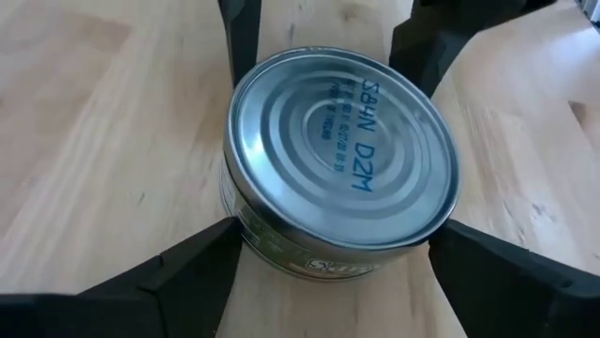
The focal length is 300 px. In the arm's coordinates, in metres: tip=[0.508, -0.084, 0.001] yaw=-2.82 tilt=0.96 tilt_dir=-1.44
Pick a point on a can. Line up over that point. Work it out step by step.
Can: at (340, 175)
Where the gripper would land: (330, 225)
Error right in the image ~ -0.008 m (measured parallel to the ground, though from here the point appears right of the landing spot)
Error up in the image ~ 0.002 m
Image right, in the arm's axes = (cos(yaw), sin(yaw)) = (cos(-2.82), sin(-2.82)) = (-0.949, -0.316)
Image up, in the arm's axes = (-sin(yaw), cos(yaw)) = (0.316, -0.949)
Move = error right * image right + error up * image up = -0.008 * (-0.949, -0.316) + 0.002 * (0.316, -0.949) = (0.008, 0.001) m
Goal = tip + move = (0.508, -0.084) + (0.008, 0.001) = (0.516, -0.083) m
Distance to move = sqrt(0.008**2 + 0.001**2) = 0.008 m
Lined up already (within 0.02 m)? 0.008 < 0.02, so yes
